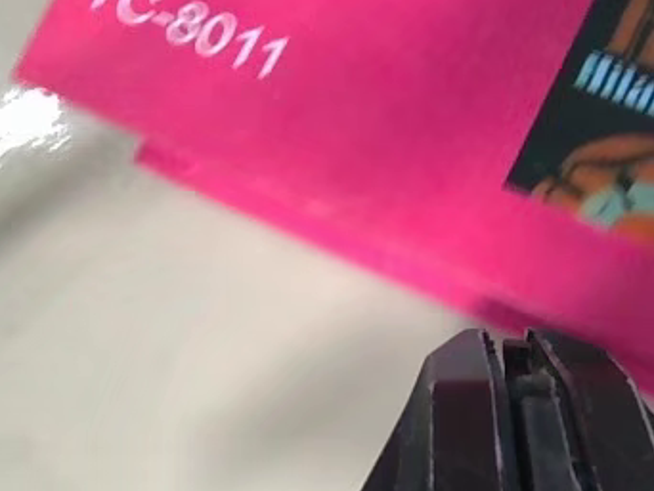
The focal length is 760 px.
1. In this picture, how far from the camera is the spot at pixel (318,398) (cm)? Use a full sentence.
The camera is separated from the spot at pixel (318,398) by 12.1 cm.
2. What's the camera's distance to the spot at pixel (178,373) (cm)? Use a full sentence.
In this image, the depth of the spot at pixel (178,373) is roughly 12.9 cm.
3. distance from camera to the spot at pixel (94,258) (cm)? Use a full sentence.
The depth of the spot at pixel (94,258) is 13.9 cm.
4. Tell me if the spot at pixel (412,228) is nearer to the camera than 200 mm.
Yes
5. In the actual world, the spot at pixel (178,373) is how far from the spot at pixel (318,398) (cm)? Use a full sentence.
The segment joining the spot at pixel (178,373) and the spot at pixel (318,398) has a length of 2.5 cm.
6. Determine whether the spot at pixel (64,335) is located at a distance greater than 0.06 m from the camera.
Yes
